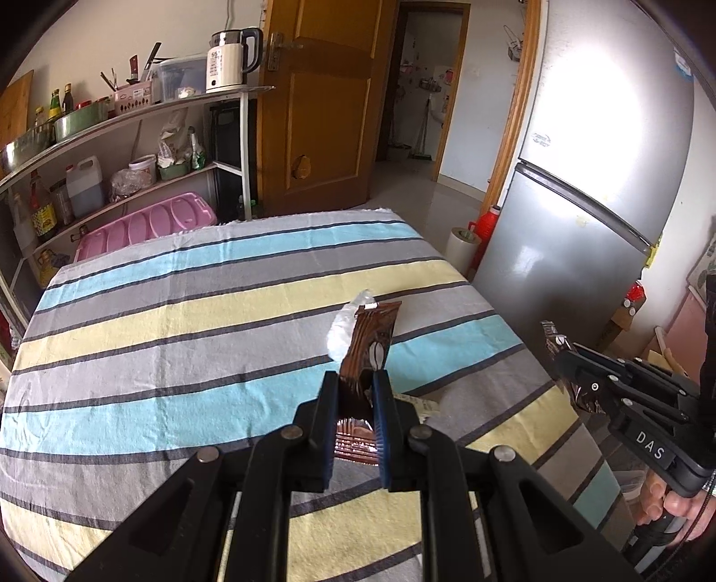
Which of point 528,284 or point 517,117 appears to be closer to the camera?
point 528,284

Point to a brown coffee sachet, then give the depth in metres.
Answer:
(369,340), 0.125 metres

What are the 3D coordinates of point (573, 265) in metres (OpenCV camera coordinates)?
(0.625, -0.120, 0.595)

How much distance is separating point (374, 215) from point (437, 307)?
0.670 ft

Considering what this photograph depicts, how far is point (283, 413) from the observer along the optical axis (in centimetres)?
17.4

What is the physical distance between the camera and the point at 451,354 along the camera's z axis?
226 millimetres

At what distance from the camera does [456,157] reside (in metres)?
2.137

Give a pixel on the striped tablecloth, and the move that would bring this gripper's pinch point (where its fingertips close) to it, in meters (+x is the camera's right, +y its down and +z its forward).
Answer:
[179,358], offset (-0.142, 0.007, 0.059)

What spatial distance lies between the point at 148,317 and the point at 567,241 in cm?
89.4

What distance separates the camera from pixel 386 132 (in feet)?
8.314

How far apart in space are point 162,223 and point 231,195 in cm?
45.4

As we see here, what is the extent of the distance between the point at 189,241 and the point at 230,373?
0.221m

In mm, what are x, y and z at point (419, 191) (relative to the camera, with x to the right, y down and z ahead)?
(535, -949, 2070)

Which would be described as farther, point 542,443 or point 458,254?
point 458,254

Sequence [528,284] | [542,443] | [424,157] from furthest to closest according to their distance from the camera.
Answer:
[424,157], [528,284], [542,443]

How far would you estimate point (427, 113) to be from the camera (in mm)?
2952

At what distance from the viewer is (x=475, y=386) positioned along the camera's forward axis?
0.670 feet

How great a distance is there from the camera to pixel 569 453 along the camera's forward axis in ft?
0.510

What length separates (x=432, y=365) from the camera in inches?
8.54
